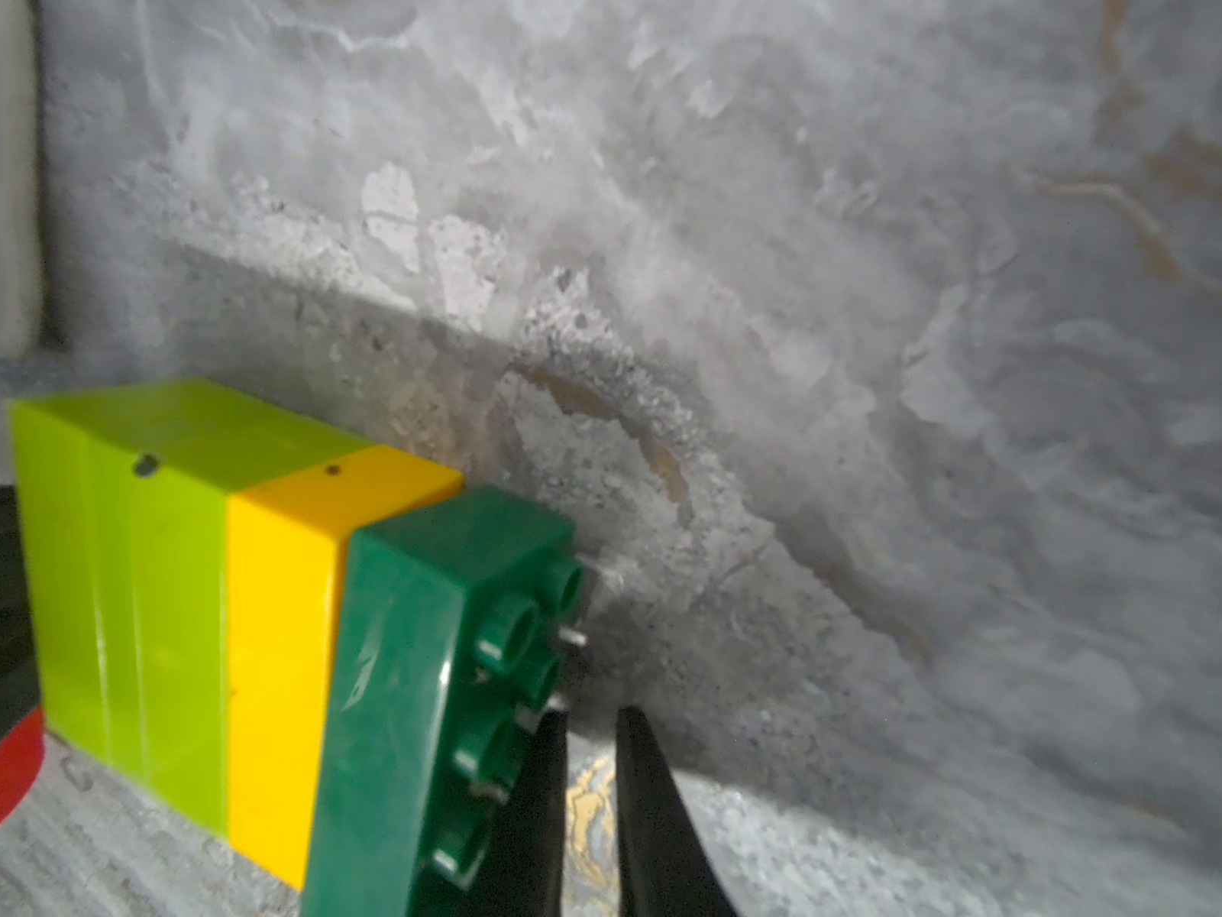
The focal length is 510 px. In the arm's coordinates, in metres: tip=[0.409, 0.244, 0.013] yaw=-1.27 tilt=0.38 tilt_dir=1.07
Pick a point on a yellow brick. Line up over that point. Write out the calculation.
Yellow brick: at (296, 517)
Going straight down, the gripper lands at: (607, 726)
Error right in the image ≈ -0.040 m
Error up in the image ≈ 0.045 m
Image right, in the arm's axes = (cos(yaw), sin(yaw)) = (cos(-1.27), sin(-1.27)) = (0.296, -0.955)
Image up, in the arm's axes = (-sin(yaw), cos(yaw)) = (0.955, 0.296)
Move = error right · image right + error up · image up = -0.040 · (0.296, -0.955) + 0.045 · (0.955, 0.296) = (0.031, 0.052) m
New position = tip + move = (0.409, 0.244) + (0.031, 0.052) = (0.440, 0.296) m
Length of the move = √(0.031² + 0.052²) = 0.061 m
Lined up already (within 0.02 m)? 0.061 ≥ 0.02, so no
